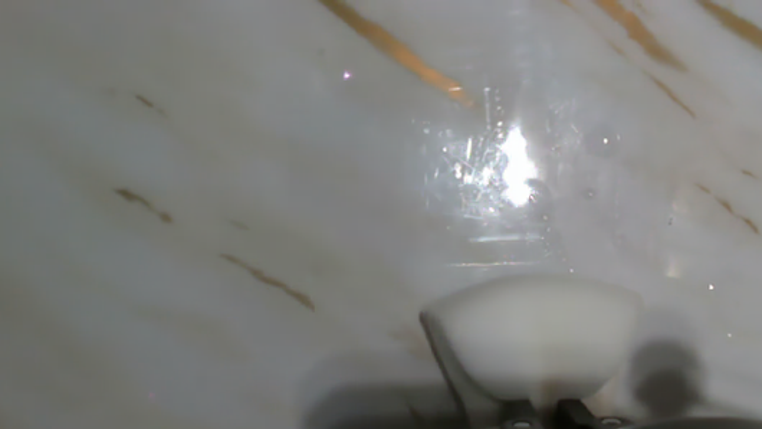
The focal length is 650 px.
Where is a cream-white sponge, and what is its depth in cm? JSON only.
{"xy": [535, 328], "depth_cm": 19.7}
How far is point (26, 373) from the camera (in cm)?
23.0
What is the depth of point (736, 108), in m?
0.235
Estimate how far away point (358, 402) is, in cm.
23.1
